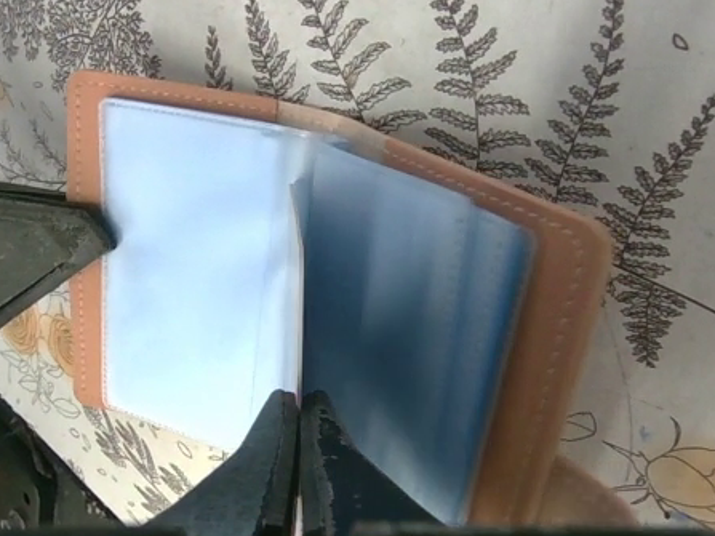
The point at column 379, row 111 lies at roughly 162 mm from the camera.
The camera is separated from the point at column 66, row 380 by 276 mm.
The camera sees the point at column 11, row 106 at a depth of 257 mm.
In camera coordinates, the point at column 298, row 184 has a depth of 157 mm.
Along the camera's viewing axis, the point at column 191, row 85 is 178 mm out.
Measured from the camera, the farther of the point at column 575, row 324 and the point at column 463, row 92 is the point at column 463, row 92.
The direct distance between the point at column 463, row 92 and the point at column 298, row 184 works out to 40 mm.
